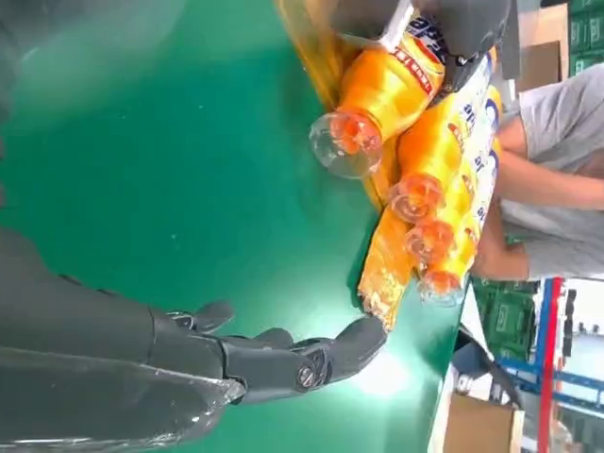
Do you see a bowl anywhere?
Nope
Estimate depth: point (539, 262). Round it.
82 centimetres
